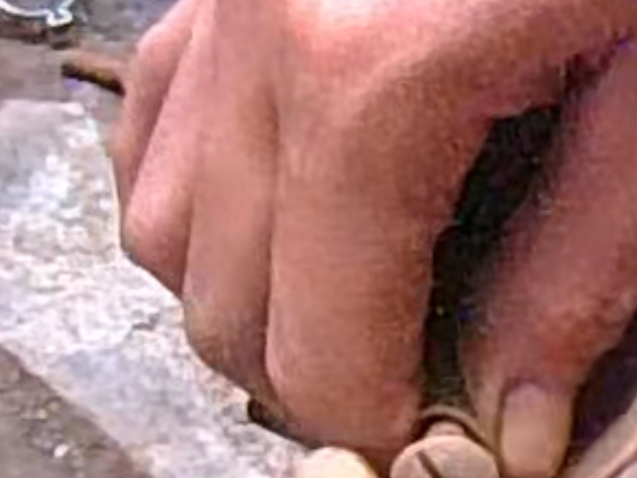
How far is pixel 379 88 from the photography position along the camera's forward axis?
0.555 feet

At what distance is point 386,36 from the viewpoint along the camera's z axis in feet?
0.55

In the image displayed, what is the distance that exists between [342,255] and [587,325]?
0.04 m

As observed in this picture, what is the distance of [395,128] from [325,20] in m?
0.01

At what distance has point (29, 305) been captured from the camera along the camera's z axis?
417mm

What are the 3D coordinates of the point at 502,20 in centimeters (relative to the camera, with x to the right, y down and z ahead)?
(2.0, -2.4, 16.8)

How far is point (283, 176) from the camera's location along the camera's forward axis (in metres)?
0.18

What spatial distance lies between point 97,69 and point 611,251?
308mm

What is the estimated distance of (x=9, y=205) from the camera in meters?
0.44

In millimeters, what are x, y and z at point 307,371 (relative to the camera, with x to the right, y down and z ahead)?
(-1, 16, 185)

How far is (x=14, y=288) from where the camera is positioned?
0.42 m

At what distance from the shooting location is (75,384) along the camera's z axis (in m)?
0.40

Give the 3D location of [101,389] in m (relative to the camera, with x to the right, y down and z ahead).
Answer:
(-0.057, 0.040, 0.399)

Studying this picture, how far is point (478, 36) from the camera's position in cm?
16.8

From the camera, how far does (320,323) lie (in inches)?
7.15
